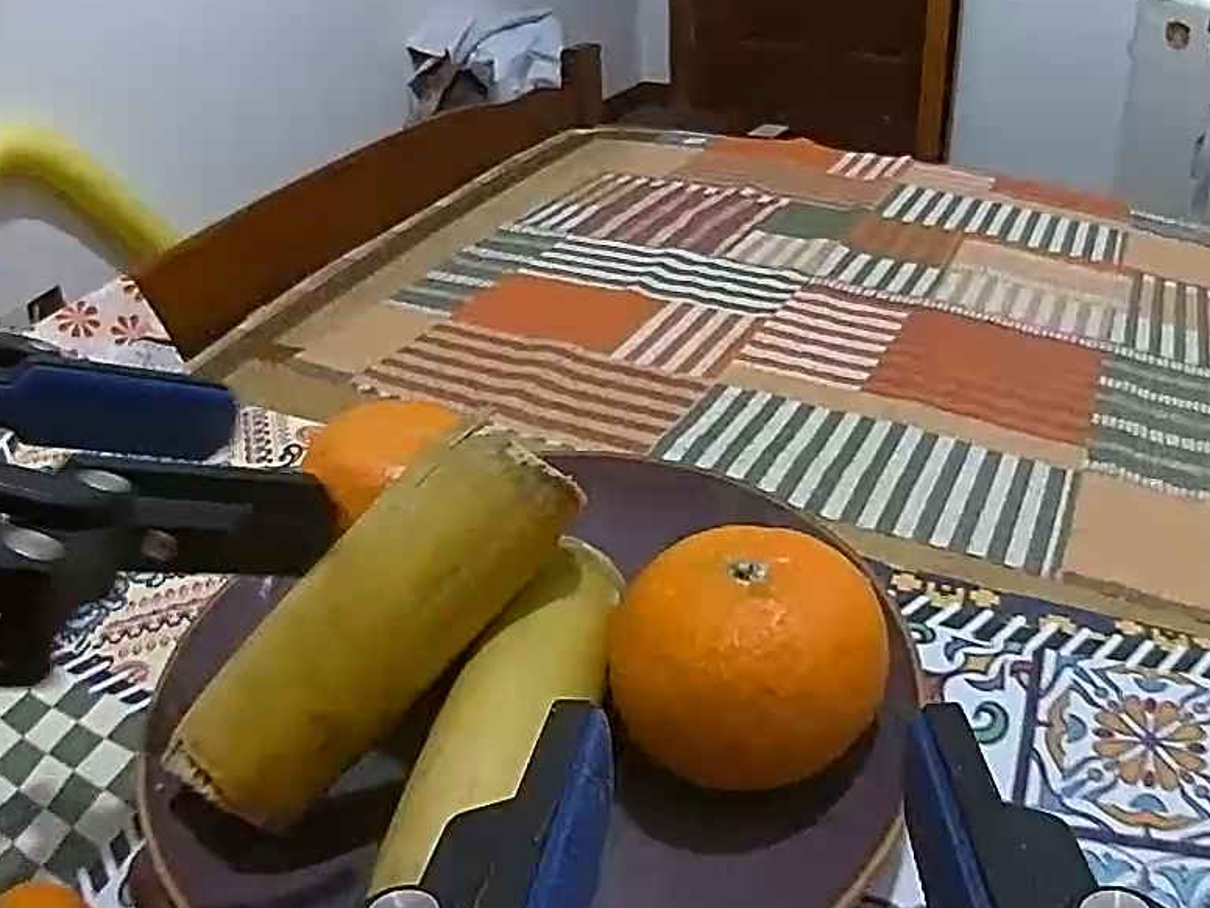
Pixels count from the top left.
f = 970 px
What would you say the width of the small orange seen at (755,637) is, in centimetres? 6.1 centimetres
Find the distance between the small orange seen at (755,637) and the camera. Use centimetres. 19.8 centimetres
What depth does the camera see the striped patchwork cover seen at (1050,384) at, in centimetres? 77.8 centimetres
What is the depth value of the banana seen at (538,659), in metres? 0.204 metres
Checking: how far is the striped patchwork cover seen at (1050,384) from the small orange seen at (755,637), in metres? 0.644 metres
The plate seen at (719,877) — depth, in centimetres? 19.6 centimetres
